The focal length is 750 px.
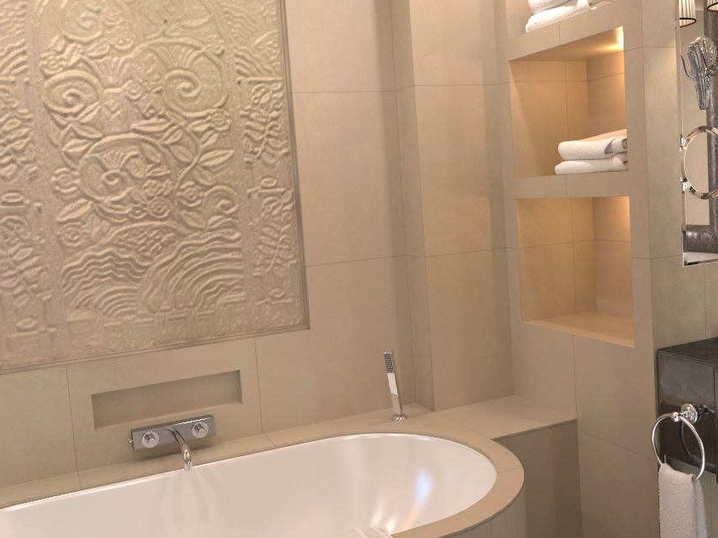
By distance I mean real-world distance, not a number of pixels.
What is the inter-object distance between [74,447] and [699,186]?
86.6 inches

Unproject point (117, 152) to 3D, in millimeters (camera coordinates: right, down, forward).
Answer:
(-812, -393, 2548)

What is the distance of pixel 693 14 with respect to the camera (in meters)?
2.29

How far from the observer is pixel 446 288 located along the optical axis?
2.89m

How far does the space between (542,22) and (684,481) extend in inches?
62.9

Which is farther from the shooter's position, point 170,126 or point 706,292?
point 170,126

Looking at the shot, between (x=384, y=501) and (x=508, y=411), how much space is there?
0.57 meters

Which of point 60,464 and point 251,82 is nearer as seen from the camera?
point 60,464

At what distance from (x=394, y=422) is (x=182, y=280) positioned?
3.06 feet

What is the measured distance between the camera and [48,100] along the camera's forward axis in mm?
2451

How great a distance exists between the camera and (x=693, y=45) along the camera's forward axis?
2.30 meters

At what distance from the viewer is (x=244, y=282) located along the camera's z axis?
9.03 feet

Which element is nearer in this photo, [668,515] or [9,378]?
[668,515]

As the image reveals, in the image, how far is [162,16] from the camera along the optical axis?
2.57 metres

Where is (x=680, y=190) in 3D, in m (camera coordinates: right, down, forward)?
(1.00, -0.24, 2.33)

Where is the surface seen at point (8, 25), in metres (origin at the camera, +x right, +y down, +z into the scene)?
(-1.10, -0.77, 2.38)

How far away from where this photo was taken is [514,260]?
2953mm

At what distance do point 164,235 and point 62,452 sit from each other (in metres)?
0.79

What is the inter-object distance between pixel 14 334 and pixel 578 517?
6.72ft

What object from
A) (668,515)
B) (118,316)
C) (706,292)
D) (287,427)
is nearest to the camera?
(668,515)

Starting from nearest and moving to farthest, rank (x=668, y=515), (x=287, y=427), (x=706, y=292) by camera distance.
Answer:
(x=668, y=515), (x=706, y=292), (x=287, y=427)

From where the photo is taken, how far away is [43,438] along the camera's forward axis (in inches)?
98.2

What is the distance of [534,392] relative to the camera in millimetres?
2927
